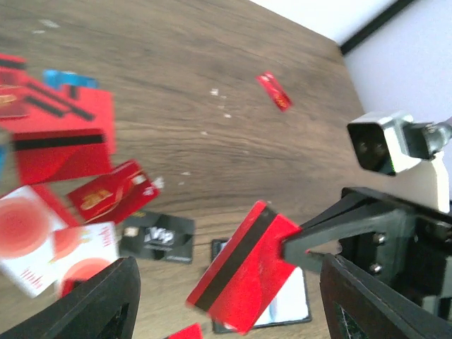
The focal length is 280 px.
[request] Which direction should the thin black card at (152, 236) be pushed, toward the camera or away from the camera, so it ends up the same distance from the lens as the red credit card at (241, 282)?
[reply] Toward the camera
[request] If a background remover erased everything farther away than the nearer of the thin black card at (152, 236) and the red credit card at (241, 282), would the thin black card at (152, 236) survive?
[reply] No
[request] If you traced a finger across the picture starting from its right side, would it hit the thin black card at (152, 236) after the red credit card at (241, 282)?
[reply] Yes
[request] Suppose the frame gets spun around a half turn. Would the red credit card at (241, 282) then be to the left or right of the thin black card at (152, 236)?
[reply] Left
